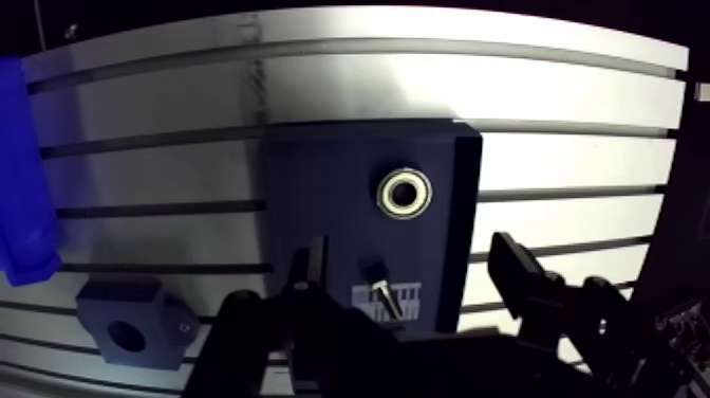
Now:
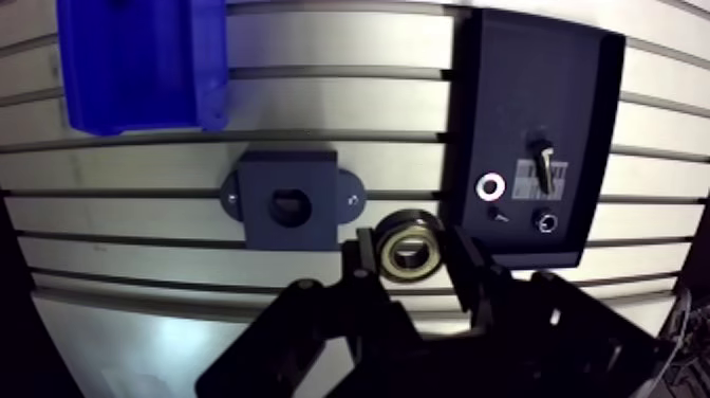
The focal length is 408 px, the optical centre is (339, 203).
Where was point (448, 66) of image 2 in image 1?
[248, 196]
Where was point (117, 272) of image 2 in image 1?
[28, 364]
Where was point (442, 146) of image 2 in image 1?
[261, 276]
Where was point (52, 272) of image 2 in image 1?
out of view
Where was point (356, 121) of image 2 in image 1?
[172, 255]
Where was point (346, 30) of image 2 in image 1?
[143, 168]
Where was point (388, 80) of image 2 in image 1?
[192, 217]
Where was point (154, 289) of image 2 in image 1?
[58, 379]
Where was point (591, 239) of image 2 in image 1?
hidden
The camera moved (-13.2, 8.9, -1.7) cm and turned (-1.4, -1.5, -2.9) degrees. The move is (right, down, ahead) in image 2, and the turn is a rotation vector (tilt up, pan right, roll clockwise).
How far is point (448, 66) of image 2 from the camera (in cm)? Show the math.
Same point in image 1: (248, 196)
Lens distortion: too large to triangulate
Depth ≈ 28.3 cm
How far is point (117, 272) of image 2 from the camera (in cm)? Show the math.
Same point in image 1: (28, 364)
Lens distortion: too large to triangulate
Depth ≈ 37.1 cm
